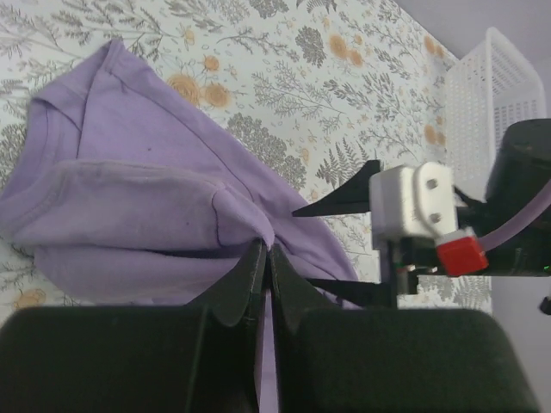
pixel (84, 80) or pixel (237, 46) farther away: pixel (237, 46)
direct distance pixel (373, 147)–pixel (222, 120) (m): 0.270
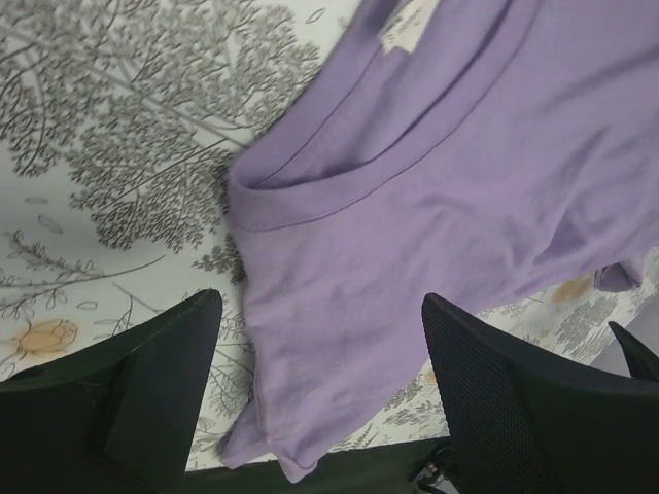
pixel (159, 387) or pixel (299, 366) farther away: pixel (299, 366)
direct distance pixel (217, 120)–pixel (299, 366) (m): 0.133
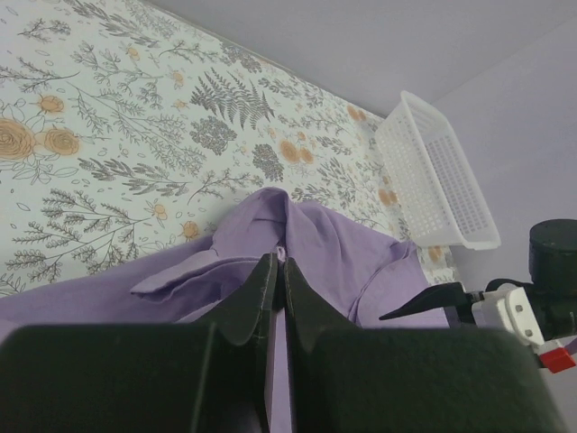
pixel (370, 15) or pixel (531, 51) farther away: pixel (531, 51)
direct distance pixel (569, 198)–pixel (477, 235) (m): 0.189
